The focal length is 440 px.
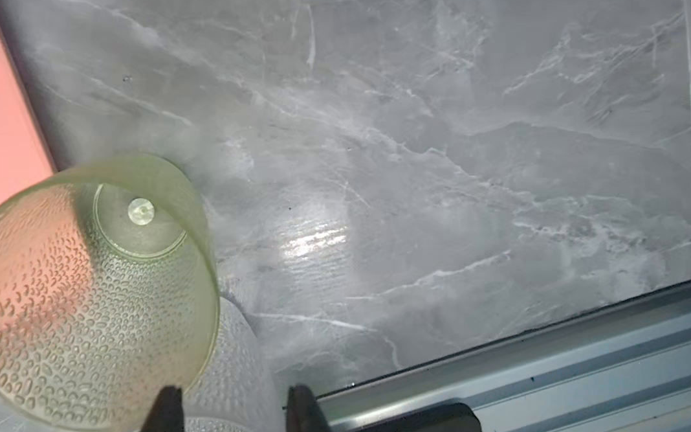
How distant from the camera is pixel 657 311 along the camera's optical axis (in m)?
0.312

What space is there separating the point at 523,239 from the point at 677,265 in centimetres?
9.4

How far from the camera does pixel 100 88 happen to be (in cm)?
18.6

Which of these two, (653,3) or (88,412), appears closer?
(88,412)

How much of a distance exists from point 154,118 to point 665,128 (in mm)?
270

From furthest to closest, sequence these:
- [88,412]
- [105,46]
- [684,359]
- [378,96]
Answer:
1. [684,359]
2. [378,96]
3. [105,46]
4. [88,412]

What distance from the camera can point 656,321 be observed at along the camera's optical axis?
31.3 centimetres

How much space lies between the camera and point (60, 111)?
0.183 metres

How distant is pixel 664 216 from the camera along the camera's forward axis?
0.291 meters

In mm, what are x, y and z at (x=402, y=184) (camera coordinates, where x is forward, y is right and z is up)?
(243, 27, 17)

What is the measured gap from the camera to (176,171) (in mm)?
195

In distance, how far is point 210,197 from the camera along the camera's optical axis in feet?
0.710

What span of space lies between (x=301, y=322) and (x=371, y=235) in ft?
0.195

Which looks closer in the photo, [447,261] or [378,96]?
[378,96]

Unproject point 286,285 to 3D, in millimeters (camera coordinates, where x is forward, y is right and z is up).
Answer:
(242, -34, -35)

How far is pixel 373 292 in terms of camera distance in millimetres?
257

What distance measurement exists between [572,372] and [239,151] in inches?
9.27
